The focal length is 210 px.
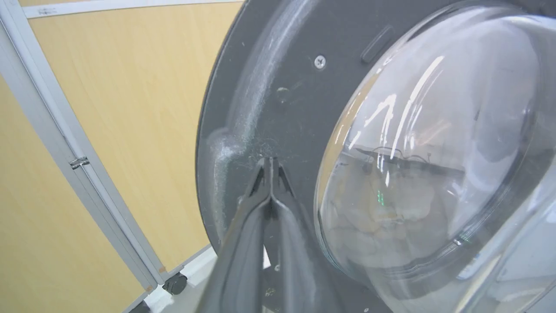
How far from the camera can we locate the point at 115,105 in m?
0.47

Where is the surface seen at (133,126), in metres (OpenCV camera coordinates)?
(-0.338, -0.056, 0.500)

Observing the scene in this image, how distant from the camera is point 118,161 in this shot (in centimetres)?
49.9

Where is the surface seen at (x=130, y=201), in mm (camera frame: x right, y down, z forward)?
(-365, 128, 527)

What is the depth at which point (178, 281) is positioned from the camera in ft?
2.06

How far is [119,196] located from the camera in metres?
0.52

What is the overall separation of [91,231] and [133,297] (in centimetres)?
23.6

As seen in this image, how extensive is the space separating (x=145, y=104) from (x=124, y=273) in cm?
44.3

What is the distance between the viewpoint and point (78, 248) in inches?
19.19

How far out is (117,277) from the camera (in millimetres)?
534

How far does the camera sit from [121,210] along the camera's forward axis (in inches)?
20.47

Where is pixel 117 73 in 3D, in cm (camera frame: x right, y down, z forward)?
(-34.9, -17.0, 45.8)

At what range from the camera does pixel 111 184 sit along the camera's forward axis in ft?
1.66

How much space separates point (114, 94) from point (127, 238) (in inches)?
14.05

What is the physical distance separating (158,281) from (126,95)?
0.52 m

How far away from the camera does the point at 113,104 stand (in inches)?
18.46
